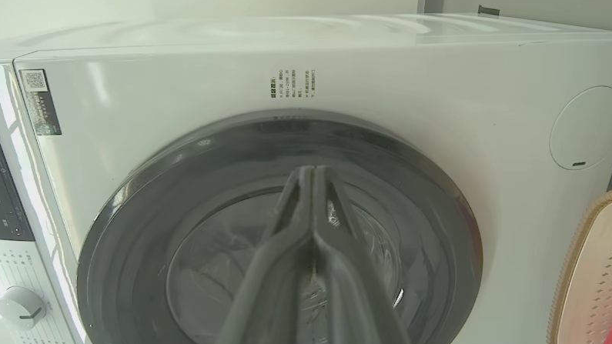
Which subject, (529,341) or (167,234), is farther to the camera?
(529,341)

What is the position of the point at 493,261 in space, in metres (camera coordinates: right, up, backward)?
(0.258, -0.123, -0.512)

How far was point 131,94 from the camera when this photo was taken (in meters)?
0.392

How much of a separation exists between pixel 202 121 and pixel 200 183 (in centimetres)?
6.5

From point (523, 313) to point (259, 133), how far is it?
486mm

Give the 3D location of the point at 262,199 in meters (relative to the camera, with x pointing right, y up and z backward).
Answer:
(-0.050, -0.032, -0.443)

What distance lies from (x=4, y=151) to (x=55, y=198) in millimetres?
81

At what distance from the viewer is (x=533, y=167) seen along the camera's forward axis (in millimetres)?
459

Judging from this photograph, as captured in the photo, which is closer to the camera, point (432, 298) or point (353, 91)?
point (353, 91)

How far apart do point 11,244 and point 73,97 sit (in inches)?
9.78

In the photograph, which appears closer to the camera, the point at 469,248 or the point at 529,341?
the point at 469,248

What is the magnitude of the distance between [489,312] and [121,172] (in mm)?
532

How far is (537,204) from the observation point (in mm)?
481

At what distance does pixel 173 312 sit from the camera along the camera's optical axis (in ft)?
1.625

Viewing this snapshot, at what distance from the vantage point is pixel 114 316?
1.521 ft

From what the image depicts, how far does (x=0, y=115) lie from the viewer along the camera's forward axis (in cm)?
41.5

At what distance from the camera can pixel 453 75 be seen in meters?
0.408

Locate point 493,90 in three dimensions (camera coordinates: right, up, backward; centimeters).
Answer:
(21.0, 9.1, -41.7)

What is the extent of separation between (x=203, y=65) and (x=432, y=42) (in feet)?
0.782

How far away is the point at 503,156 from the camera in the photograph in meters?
0.449

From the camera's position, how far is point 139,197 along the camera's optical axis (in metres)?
0.411
